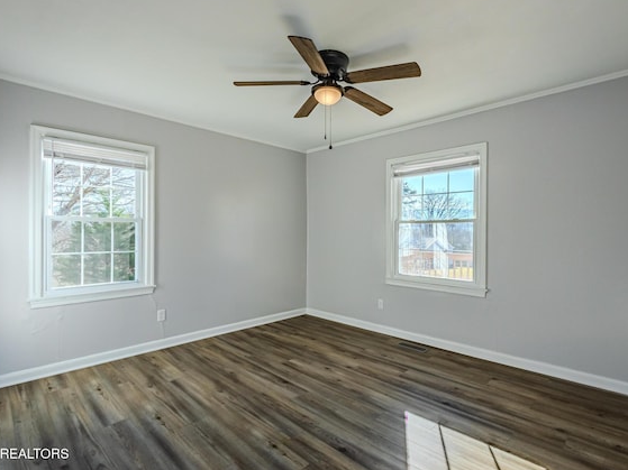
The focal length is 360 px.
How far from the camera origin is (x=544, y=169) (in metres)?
3.27

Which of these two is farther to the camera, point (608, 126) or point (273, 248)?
point (273, 248)

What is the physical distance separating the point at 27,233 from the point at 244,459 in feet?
8.84

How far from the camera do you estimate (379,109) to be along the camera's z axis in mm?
2981

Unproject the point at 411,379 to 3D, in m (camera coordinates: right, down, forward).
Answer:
(0.88, 1.30, 3.19)

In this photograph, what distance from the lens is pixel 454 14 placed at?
2.19 meters

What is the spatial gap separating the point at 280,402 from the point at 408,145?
125 inches

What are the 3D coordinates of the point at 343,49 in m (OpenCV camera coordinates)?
(0.22, -1.34, 2.60)

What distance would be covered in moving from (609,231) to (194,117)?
13.7 ft

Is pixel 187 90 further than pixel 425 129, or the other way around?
pixel 425 129

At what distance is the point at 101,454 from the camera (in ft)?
7.30

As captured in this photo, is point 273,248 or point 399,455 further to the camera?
point 273,248

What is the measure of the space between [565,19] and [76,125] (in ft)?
13.3

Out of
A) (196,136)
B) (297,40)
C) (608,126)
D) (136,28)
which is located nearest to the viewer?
(297,40)

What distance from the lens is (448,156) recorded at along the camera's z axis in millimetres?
3928

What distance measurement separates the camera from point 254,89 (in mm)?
3290

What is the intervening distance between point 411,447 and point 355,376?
41.6 inches

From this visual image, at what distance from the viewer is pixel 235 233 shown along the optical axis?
4725 mm

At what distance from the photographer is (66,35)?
251 centimetres

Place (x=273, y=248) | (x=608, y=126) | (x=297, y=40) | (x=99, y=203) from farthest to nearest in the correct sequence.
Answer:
1. (x=273, y=248)
2. (x=99, y=203)
3. (x=608, y=126)
4. (x=297, y=40)

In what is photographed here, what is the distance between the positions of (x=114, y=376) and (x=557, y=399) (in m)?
3.76

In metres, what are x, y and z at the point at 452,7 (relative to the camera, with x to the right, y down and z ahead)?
(0.83, -1.37, 2.14)

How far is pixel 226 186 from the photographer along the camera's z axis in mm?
4621
